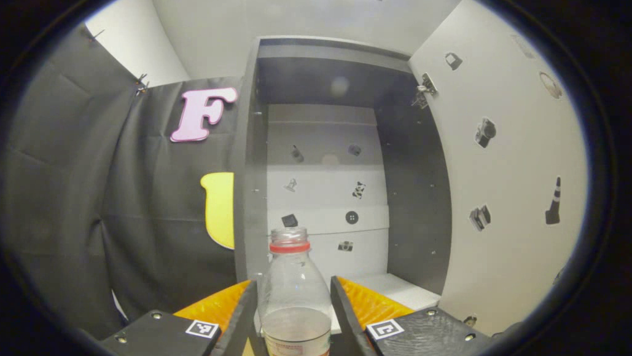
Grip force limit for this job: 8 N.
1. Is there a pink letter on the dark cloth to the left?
Yes, a pink letter F is on the dark cloth.
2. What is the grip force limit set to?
8 N
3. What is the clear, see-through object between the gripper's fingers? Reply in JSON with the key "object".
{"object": "bottle"}
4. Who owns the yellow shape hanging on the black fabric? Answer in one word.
Unknown
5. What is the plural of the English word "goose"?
Geese
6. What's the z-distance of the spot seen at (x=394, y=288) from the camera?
0.416 metres.
